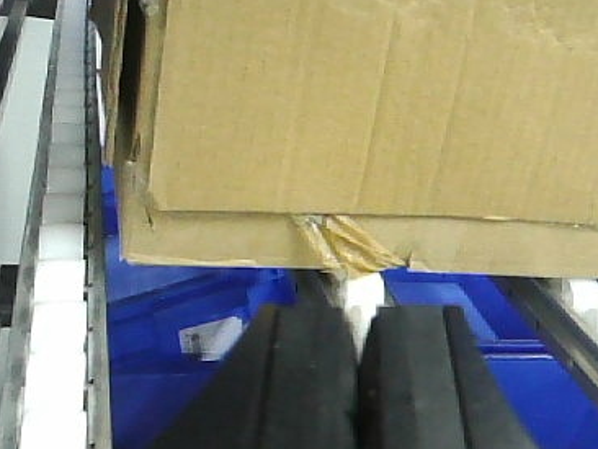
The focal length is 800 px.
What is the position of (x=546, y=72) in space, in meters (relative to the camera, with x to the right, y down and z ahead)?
(0.133, -0.081, 0.421)

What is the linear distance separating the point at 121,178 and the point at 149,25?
89 mm

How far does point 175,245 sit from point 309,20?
5.16 inches

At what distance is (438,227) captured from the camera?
1.468 feet

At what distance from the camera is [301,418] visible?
0.085m

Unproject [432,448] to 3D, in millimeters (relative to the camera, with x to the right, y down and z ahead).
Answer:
(13, 21, 80)

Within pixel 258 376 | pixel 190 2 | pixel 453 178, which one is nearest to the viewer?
pixel 258 376

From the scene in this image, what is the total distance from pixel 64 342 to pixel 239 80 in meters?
0.138

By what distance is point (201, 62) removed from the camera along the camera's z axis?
365mm

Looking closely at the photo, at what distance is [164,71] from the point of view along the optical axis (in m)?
0.364

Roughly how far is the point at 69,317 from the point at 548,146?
264mm

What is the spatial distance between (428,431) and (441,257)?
381mm

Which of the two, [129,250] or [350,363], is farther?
[129,250]

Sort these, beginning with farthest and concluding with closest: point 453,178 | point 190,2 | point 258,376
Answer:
point 453,178, point 190,2, point 258,376

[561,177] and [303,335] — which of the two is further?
[561,177]

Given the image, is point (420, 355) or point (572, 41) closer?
point (420, 355)

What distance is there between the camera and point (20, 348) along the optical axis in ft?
1.160

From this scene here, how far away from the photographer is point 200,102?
0.374m

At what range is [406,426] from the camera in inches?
3.27

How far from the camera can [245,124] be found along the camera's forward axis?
38.5 cm

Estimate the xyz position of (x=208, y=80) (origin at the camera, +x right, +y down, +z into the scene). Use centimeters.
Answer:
(-4.2, -6.6, 37.0)

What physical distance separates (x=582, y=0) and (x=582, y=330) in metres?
0.193

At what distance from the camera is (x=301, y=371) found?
3.62 inches
